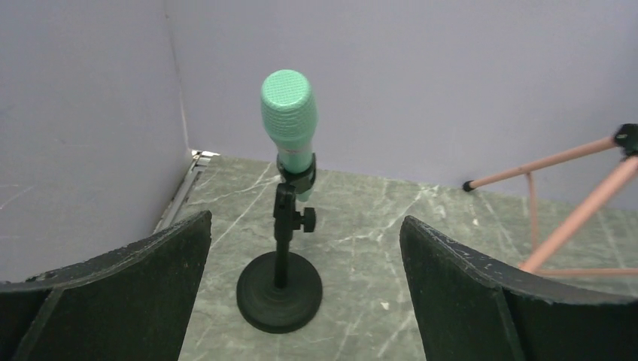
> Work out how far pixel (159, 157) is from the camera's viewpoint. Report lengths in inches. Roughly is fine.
approximately 20 inches
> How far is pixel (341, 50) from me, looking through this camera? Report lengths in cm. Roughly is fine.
approximately 50 centimeters
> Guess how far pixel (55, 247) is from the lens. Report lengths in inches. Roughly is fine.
approximately 13 inches
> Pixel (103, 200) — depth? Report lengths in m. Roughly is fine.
approximately 0.39 meters
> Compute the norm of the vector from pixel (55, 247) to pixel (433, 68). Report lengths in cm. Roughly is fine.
approximately 54 centimeters
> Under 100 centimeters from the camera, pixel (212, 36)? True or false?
true
